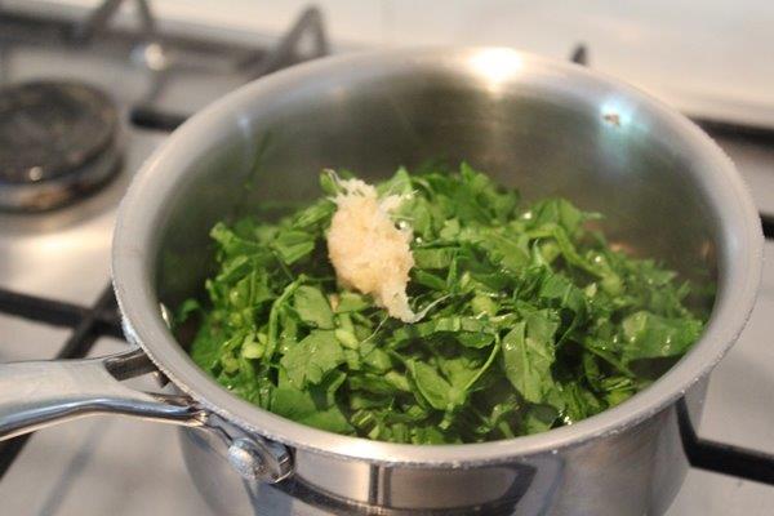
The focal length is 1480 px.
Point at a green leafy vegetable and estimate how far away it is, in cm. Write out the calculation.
Location: (471, 334)
Endpoints: (177, 319), (703, 319)
Size in pixels = 703 - 177 = 526 px
True size ~ 14.2 cm
Depth = focal length * true size / size in pixels = 1480 * 14.2 / 526 = 40.0 cm
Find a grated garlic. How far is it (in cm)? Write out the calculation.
Location: (372, 247)
Endpoints: (347, 179), (401, 320)
Size in pixels = sqrt((401 - 347)**2 + (320 - 179)**2) = 151 px
True size ~ 4.1 cm
Depth = focal length * true size / size in pixels = 1480 * 4.1 / 151 = 40.2 cm
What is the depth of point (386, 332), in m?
0.398
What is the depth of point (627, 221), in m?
0.458
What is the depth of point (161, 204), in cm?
40.6
